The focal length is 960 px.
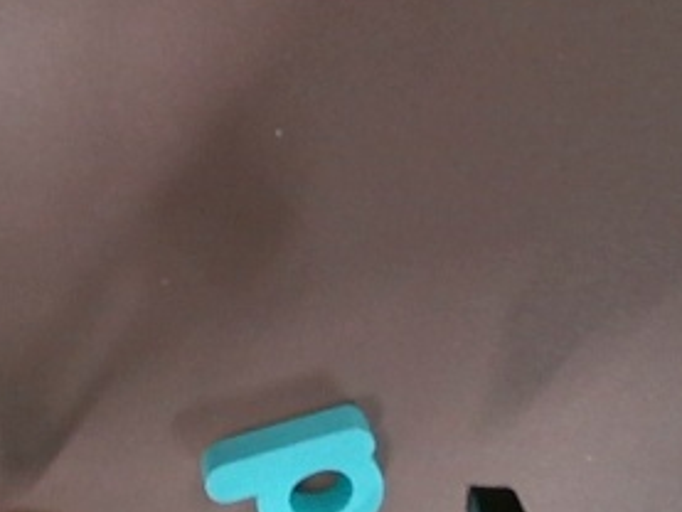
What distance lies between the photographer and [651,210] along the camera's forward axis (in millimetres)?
183

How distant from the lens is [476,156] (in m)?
0.169

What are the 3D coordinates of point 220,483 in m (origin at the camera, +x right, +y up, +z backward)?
(-0.022, -0.041, -0.175)

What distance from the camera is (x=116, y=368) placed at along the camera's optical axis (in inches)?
6.64

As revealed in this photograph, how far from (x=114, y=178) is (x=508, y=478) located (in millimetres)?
102

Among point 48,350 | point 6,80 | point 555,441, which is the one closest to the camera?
point 6,80

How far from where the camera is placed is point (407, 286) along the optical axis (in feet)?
0.579

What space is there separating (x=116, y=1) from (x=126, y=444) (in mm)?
80

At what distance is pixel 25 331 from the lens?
0.162 metres

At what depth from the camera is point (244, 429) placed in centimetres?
18.0

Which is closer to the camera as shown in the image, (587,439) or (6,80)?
(6,80)

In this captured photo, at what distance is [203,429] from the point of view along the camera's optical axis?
7.01 inches

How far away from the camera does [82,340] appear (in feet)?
0.541

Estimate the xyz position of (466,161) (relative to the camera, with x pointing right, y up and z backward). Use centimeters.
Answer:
(2.2, 1.7, -16.9)

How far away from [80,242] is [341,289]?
0.154 ft

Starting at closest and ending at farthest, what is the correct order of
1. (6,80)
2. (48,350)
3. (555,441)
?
(6,80)
(48,350)
(555,441)

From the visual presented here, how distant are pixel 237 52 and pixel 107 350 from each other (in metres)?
0.057

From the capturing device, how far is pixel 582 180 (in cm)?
17.7

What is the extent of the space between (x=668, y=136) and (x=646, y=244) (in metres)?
0.022

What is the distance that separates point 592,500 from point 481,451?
0.030 m

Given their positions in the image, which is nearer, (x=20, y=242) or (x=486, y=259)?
(x=20, y=242)

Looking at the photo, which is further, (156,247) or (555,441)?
(555,441)

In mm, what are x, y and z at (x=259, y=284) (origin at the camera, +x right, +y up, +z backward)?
(-15, -5, -169)
